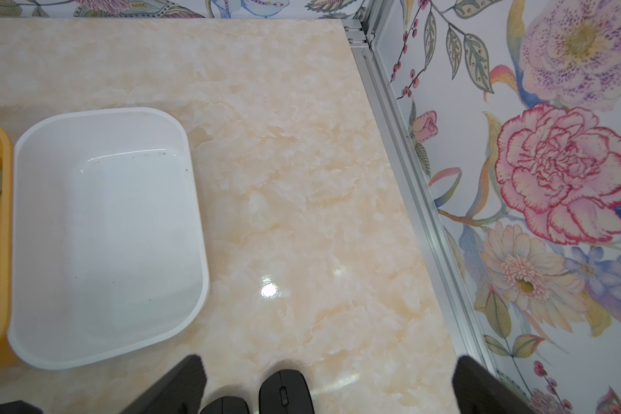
the black mouse at (287, 409) along-axis offset from the fingertips: 107 millimeters
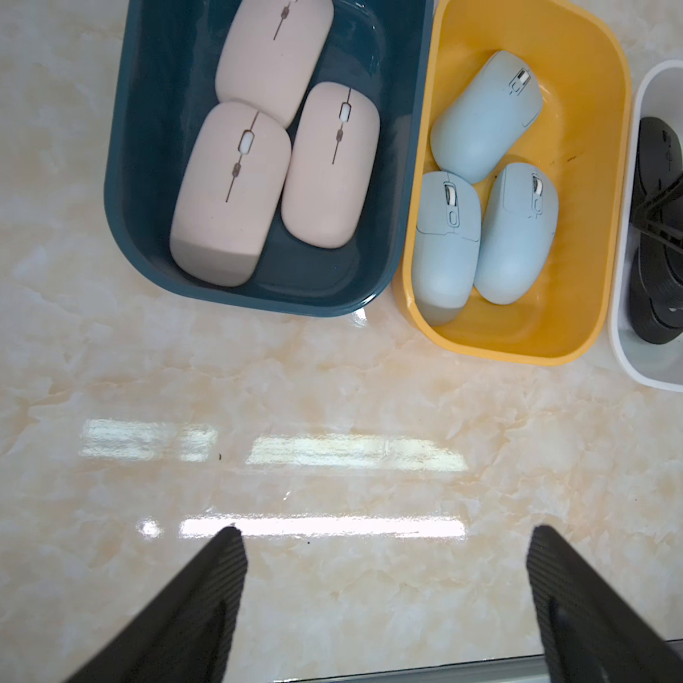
the yellow box at (540, 330) along-axis offset from the fingertips: 233 millimeters
